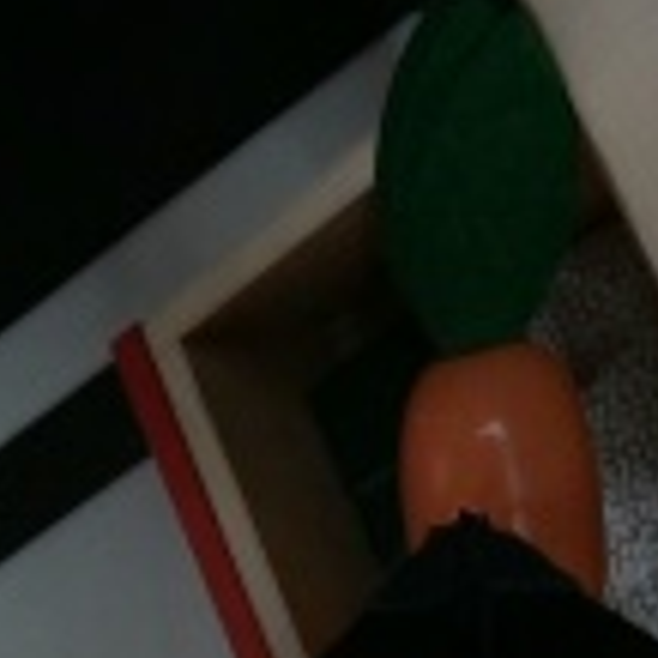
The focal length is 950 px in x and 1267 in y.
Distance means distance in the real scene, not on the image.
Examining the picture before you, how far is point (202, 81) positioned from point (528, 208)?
143 mm

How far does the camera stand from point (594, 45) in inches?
5.41

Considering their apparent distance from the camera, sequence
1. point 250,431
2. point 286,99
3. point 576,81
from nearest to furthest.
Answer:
1. point 576,81
2. point 250,431
3. point 286,99

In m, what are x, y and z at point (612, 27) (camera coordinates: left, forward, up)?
(-0.041, 0.137, 0.032)

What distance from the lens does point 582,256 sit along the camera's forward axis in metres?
0.20

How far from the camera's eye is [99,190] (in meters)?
0.27

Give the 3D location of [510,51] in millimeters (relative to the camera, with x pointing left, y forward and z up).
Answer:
(-26, 137, 30)

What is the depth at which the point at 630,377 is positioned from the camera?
194mm

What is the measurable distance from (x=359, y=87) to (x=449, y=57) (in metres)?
0.12

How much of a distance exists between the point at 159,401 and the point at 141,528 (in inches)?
4.17

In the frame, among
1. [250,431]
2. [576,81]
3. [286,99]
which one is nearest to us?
[576,81]

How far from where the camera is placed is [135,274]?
0.886 ft

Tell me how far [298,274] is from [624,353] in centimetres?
7.1

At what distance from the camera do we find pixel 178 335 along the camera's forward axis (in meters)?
0.17

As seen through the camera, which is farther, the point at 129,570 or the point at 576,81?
the point at 129,570

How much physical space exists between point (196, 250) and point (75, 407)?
0.161ft

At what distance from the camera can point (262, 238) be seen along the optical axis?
0.17 metres

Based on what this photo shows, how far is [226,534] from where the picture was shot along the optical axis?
0.17 metres

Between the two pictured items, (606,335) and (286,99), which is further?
(286,99)

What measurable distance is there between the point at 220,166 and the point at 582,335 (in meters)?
0.11

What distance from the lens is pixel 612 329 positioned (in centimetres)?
19.6

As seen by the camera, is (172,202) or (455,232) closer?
(455,232)

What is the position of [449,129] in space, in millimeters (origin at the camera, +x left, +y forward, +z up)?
(-18, 142, 22)
